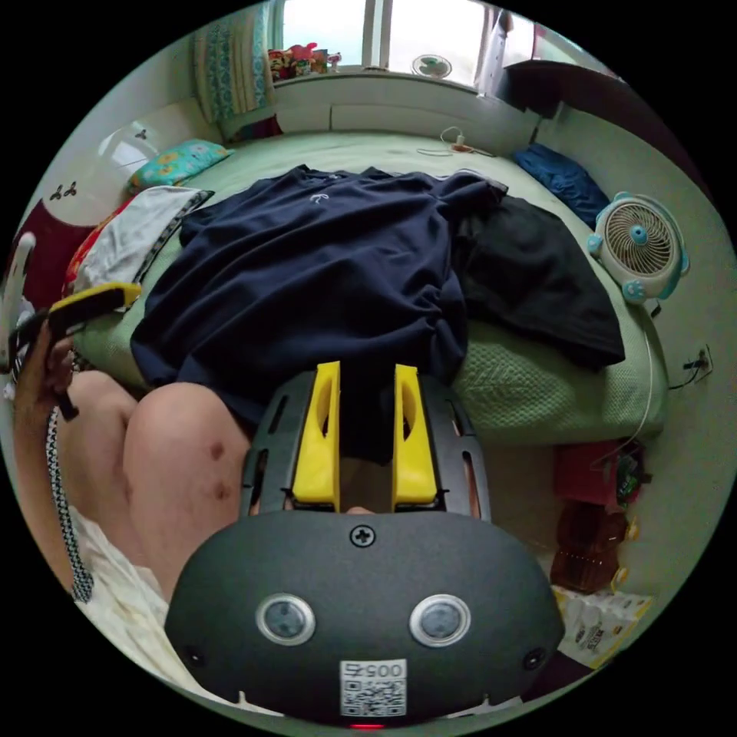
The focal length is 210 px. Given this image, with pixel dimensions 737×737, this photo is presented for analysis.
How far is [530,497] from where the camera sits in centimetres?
50.8

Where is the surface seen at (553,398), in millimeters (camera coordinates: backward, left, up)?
(-190, -207, -27)

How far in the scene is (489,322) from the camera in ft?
0.634

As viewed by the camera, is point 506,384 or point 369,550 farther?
point 506,384

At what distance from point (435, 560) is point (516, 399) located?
0.685ft

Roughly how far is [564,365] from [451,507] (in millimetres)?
248

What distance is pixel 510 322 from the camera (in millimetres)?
185

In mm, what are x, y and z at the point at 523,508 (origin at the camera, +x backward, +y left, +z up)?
(-497, -482, -428)

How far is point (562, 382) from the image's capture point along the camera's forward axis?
18.9 cm

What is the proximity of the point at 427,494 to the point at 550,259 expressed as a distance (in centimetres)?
32.2

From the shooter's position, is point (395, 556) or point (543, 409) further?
point (543, 409)

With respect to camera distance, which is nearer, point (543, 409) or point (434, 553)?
point (434, 553)

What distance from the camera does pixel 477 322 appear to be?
7.68 inches

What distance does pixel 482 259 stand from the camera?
0.182 metres

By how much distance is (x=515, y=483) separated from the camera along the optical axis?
0.532 metres

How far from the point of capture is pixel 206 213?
0.839 feet

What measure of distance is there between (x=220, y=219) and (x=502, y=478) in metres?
0.934

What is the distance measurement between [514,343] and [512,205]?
280 millimetres

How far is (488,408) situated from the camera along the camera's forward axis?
0.197 meters

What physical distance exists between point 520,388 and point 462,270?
0.446 ft

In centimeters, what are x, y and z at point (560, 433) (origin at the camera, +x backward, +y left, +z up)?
(-20.2, -23.9, -7.5)
